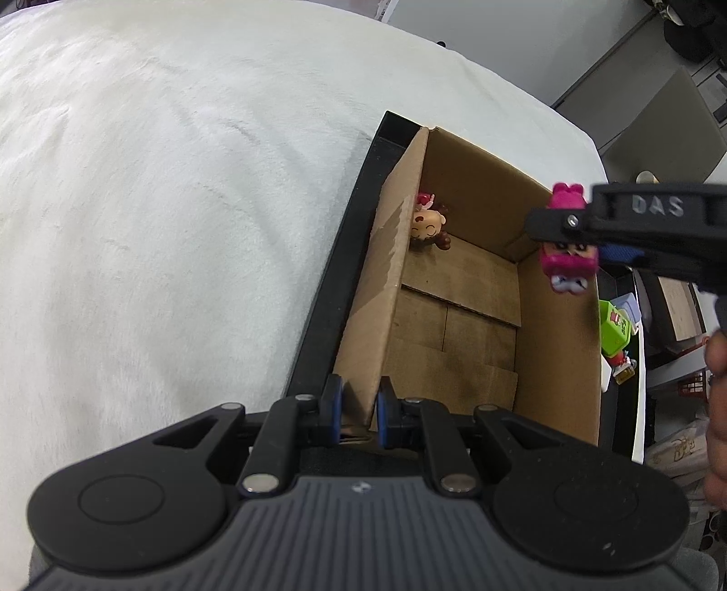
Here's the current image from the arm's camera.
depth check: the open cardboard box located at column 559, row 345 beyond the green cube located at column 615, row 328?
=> No
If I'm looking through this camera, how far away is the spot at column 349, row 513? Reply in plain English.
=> That's 52 mm.
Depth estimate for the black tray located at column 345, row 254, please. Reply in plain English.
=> The camera is 246 mm from the black tray located at column 345, row 254.
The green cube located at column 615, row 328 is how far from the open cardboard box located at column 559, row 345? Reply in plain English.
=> Just about 147 mm.
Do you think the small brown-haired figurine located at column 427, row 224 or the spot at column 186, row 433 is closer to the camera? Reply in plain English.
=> The spot at column 186, row 433 is nearer the lens.
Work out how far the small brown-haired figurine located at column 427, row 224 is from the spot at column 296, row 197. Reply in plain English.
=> approx 102 mm
